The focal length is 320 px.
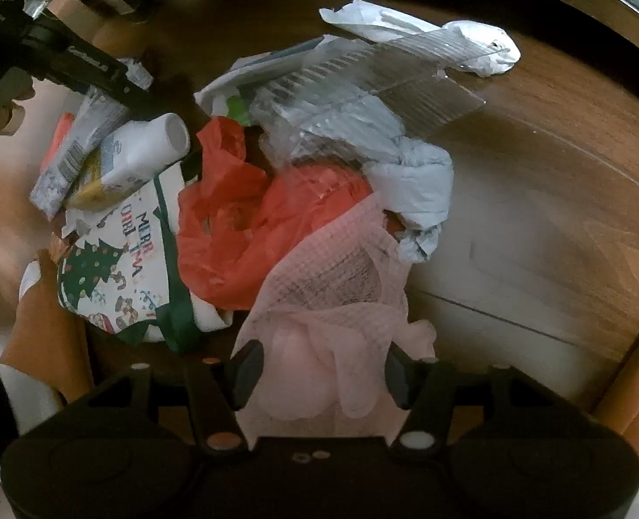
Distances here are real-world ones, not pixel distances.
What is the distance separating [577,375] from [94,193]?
16.38 inches

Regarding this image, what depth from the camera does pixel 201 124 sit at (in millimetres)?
251

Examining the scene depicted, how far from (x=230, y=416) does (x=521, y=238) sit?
0.209m

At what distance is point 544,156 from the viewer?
18.7 cm

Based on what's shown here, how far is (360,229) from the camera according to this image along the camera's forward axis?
0.536 feet

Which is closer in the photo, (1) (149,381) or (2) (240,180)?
(1) (149,381)

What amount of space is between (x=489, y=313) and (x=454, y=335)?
2.9 centimetres

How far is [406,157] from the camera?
18.3cm

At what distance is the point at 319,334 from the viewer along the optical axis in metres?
0.132

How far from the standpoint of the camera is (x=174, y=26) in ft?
0.877

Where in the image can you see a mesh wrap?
[329,297]

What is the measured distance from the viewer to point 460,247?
0.204 metres

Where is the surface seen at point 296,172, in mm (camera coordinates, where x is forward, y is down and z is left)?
(191, -52, 14)

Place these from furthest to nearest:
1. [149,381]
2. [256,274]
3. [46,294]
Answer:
1. [46,294]
2. [256,274]
3. [149,381]

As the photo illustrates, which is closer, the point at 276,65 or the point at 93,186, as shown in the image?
the point at 276,65

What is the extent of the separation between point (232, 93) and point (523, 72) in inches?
8.71

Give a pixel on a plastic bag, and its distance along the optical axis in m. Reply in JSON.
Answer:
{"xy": [250, 218], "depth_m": 0.197}

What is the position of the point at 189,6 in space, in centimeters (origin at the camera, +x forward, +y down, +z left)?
(26.3, -28.4, 14.6)

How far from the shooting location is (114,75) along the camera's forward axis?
0.559 feet
